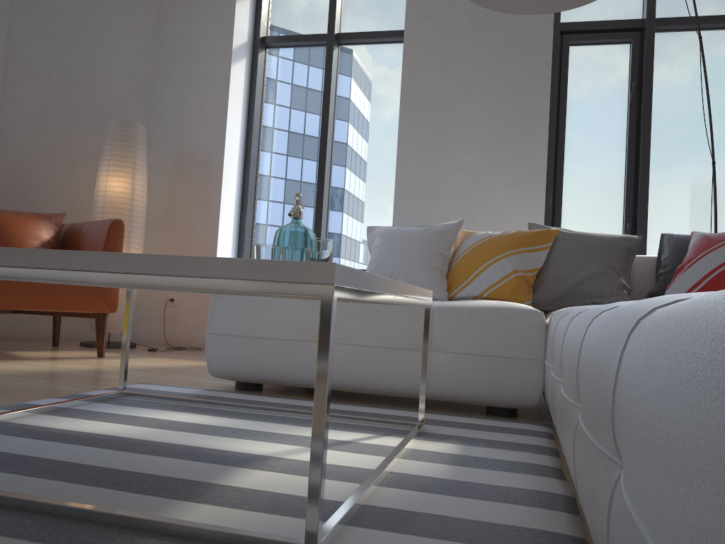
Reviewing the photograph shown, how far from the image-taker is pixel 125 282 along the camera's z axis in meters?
1.02

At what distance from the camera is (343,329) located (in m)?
2.43

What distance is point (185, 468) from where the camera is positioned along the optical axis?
1.34 meters

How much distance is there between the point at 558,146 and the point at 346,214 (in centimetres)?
164

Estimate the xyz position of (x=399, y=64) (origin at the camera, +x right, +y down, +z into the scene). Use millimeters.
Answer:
(288, -1603, 4859)

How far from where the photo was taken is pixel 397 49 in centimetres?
487

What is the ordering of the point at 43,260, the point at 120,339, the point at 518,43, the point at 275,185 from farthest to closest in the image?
the point at 275,185 > the point at 120,339 > the point at 518,43 > the point at 43,260

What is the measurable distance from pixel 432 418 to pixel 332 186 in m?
3.03

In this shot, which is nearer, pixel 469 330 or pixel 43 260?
pixel 43 260

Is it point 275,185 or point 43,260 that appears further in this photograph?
point 275,185

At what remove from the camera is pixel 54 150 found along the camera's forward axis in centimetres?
448

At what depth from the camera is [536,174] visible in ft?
13.5

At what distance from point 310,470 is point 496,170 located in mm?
3515

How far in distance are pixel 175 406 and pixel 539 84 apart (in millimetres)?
3202

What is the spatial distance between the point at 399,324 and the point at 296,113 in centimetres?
311

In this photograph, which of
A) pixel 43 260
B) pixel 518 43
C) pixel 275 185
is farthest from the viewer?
pixel 275 185

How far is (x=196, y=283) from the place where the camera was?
0.99 m

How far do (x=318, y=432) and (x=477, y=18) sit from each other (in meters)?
3.96

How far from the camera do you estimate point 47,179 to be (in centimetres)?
445

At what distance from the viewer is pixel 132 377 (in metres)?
2.83

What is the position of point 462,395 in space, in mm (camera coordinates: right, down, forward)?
(371, 457, 2323)

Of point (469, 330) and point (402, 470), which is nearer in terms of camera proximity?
point (402, 470)

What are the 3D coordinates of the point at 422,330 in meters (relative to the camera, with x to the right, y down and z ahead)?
(0.23, 0.22, 2.36)
